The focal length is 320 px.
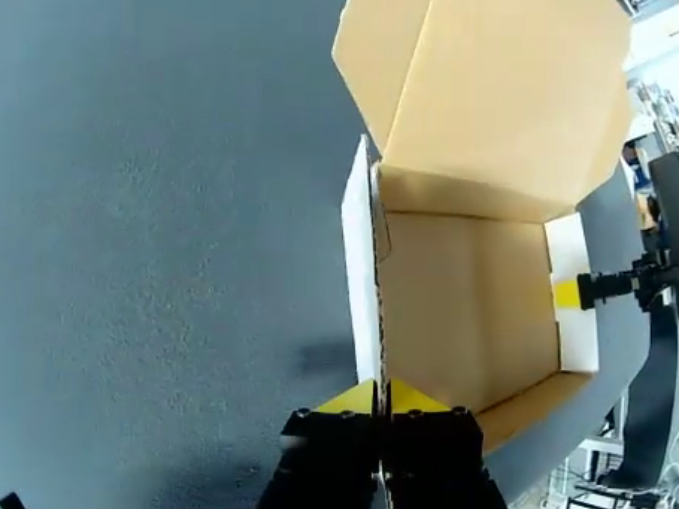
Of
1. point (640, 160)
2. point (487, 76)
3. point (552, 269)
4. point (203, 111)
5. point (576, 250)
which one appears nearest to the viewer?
point (487, 76)

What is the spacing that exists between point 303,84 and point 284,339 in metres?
0.146

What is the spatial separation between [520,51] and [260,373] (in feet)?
0.686

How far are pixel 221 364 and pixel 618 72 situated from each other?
1.046 feet

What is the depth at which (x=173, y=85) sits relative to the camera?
141mm

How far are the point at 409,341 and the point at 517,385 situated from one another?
0.345 ft

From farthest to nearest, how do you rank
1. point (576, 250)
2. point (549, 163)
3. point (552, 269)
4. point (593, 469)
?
point (593, 469) > point (552, 269) > point (576, 250) > point (549, 163)

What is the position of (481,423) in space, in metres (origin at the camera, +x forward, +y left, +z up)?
(0.158, -0.084, -0.104)

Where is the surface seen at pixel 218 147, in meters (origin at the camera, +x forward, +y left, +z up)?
(0.147, 0.063, 0.055)

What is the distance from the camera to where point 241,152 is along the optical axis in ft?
0.496

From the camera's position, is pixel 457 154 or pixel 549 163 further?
pixel 549 163

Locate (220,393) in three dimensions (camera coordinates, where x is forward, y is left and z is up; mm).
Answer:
(127, 56, -62)

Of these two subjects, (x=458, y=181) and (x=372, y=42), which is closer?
(x=372, y=42)

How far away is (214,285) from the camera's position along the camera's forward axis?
13.6 cm

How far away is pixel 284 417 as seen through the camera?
13.5 cm

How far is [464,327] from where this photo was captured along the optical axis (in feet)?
0.588

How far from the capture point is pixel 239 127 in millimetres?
153

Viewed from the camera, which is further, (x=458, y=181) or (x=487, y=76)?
(x=458, y=181)

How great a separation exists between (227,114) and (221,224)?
0.062 m

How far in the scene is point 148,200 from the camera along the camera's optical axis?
130 millimetres

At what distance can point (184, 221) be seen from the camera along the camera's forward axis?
135 millimetres

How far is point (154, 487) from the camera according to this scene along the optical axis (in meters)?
0.102

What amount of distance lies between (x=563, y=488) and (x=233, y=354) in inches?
78.11
